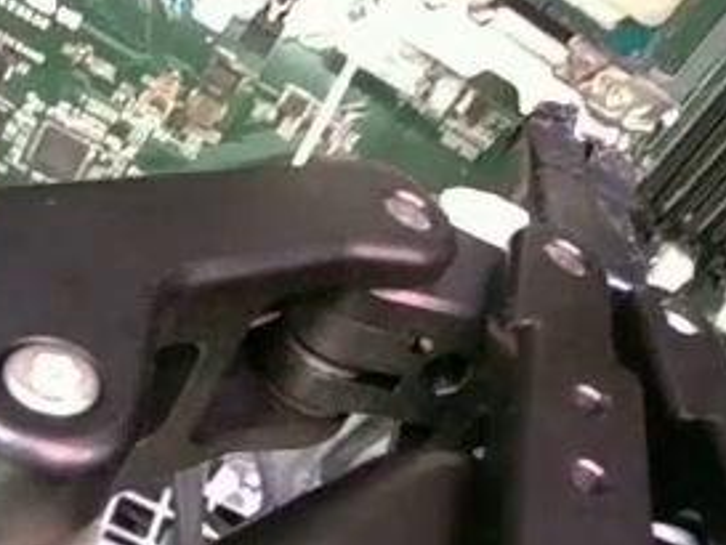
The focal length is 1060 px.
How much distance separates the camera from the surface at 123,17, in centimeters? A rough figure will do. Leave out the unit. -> 24
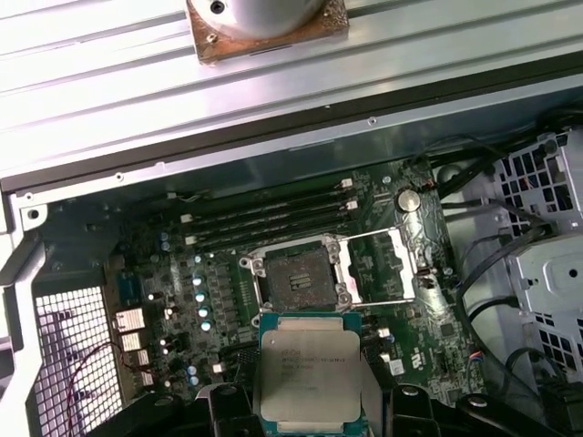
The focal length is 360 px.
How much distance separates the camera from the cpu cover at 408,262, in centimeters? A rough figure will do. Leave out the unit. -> 29
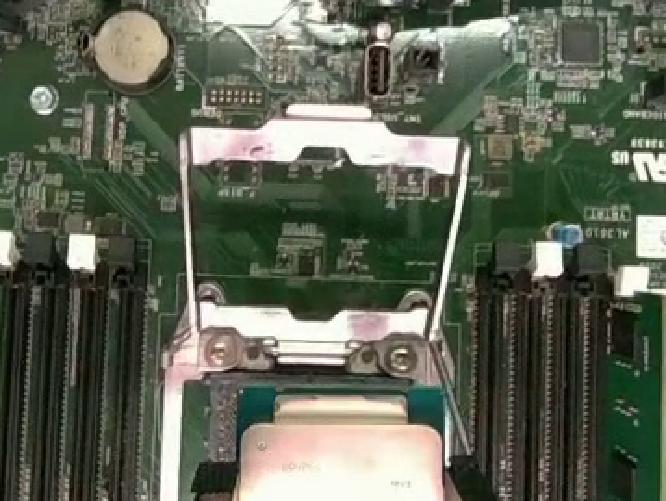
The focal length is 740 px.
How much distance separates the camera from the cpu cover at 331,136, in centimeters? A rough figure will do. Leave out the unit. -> 15
